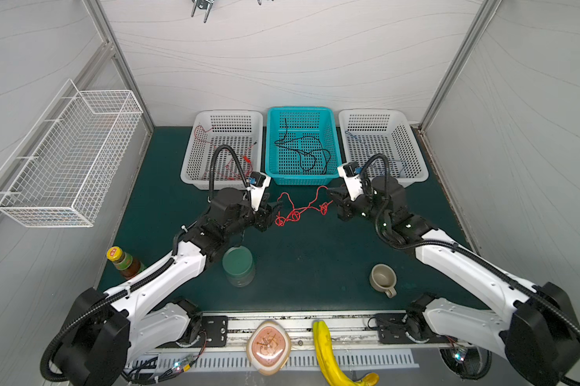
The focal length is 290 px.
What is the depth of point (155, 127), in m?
1.269
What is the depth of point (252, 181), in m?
0.693
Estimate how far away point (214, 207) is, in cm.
61.6
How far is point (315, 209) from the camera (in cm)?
84.0
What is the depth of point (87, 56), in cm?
86.4
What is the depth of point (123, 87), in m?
1.080
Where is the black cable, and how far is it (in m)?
(327, 156), 1.107 m
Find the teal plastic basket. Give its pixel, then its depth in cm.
(301, 146), 117.5 cm
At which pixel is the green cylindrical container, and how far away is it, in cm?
(237, 257), 76.9 cm
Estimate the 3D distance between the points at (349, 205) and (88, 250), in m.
0.764
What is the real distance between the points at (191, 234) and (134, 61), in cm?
74.5
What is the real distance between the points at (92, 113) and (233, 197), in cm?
52.5
